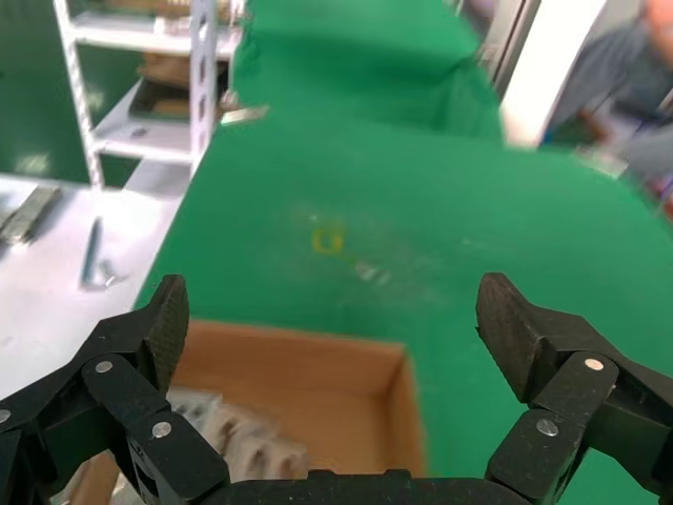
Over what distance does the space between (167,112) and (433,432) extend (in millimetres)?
1532

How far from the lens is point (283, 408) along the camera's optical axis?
1.046 ft

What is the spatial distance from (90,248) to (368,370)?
0.424 meters

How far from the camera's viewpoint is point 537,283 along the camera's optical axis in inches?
18.74

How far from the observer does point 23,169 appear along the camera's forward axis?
5.705 ft

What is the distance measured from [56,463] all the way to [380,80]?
1145 millimetres

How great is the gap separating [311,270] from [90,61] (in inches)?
95.63

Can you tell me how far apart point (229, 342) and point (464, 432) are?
0.179m

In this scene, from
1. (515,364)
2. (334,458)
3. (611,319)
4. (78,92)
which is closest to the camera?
(515,364)

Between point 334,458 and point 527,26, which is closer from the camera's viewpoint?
point 334,458

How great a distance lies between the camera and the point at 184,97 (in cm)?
164.8

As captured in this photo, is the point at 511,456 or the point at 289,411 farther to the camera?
the point at 289,411

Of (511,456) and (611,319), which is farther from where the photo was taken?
(611,319)

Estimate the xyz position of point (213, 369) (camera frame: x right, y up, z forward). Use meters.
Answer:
(-0.089, -0.085, 0.324)

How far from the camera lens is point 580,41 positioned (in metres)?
1.562

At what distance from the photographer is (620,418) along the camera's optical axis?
4.04 inches

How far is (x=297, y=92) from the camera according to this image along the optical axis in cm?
112.3

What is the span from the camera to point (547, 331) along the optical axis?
0.412 ft

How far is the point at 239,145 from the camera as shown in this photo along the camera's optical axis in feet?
1.926

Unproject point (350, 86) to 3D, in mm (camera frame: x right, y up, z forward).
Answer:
(32, 405, 1129)

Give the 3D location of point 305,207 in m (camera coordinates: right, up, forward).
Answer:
(-0.035, 0.049, 0.508)

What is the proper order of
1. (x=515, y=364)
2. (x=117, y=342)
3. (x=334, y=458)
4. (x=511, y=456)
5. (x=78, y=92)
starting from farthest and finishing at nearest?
1. (x=78, y=92)
2. (x=334, y=458)
3. (x=515, y=364)
4. (x=117, y=342)
5. (x=511, y=456)

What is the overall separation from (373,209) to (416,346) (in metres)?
0.192
